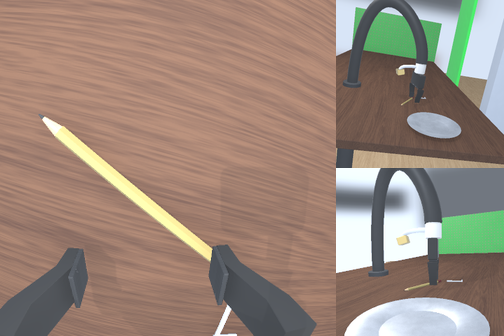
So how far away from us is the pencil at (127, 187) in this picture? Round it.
13 cm

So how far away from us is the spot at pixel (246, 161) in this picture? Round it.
14 cm

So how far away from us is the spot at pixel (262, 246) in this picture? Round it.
15 cm

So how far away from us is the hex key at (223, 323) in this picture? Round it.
16 cm

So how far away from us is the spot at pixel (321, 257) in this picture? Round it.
16 cm

